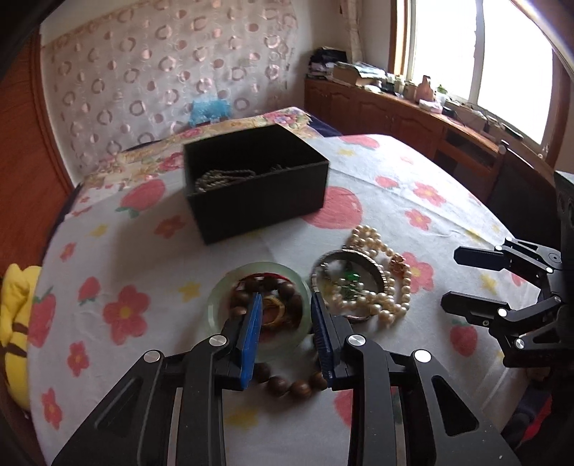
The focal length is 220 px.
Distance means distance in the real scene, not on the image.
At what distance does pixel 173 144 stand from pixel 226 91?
96.5cm

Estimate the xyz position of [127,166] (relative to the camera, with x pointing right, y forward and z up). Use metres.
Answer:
(-0.858, 0.904, 0.418)

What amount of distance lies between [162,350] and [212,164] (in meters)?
0.22

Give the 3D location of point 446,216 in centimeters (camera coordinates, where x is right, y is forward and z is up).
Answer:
(20.6, 22.8, 3.5)

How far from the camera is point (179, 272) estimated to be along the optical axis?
17.4 cm

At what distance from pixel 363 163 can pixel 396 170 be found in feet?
0.18

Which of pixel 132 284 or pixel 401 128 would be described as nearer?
pixel 132 284

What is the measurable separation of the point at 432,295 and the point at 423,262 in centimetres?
3.6

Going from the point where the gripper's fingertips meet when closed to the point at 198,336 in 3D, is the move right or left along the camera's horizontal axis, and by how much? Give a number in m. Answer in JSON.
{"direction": "left", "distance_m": 0.063}

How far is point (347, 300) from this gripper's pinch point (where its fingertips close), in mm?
51

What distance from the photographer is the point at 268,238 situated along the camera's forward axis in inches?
7.90

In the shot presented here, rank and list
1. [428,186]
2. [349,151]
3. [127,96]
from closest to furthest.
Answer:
[428,186] → [349,151] → [127,96]

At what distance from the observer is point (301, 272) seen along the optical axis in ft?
0.58

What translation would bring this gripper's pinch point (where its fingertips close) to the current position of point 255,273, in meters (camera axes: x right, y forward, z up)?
(-0.021, 0.016, 0.015)

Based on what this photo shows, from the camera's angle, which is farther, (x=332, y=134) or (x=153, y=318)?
(x=332, y=134)

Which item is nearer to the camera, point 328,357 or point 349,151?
point 328,357

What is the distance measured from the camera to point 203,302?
157mm

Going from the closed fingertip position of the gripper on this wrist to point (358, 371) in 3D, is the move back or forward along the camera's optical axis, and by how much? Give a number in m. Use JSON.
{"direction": "back", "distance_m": 0.066}

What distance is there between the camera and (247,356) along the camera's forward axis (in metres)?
0.07

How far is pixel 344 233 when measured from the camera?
205 millimetres

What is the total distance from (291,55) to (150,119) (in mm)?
1402

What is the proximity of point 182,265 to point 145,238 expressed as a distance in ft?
0.22

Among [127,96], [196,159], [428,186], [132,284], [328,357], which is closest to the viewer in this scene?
[328,357]

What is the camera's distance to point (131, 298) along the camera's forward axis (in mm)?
154

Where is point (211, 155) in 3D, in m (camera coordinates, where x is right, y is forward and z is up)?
(-0.094, 0.249, 0.111)

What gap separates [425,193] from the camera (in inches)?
10.24

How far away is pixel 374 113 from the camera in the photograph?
127.7 centimetres
